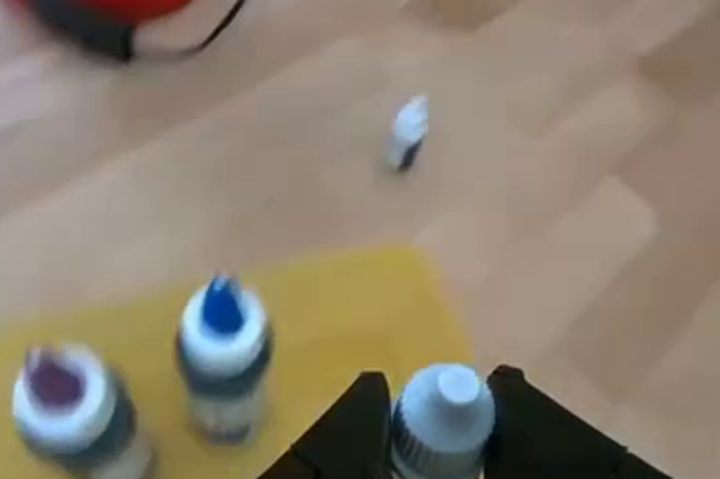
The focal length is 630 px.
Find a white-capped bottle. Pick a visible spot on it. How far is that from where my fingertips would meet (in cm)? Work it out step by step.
Where the fingertips would meet: at (414, 399), depth ~ 11.0 cm
White-capped bottle: at (80, 427), depth ~ 19.0 cm
Forward = object depth - fingertip depth = 19.0 - 11.0 = 8.0 cm
Right of the fingertips ~ -9.4 cm
Down from the fingertips ~ 2.3 cm
Distance = sqrt(forward**2 + right**2 + down**2) = sqrt(8.0**2 + (-9.4)**2 + 2.3**2) = 12.6 cm
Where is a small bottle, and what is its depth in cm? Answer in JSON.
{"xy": [442, 407], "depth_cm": 8.9}
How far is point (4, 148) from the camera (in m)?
0.338
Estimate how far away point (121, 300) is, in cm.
30.8
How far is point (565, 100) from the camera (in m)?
0.436
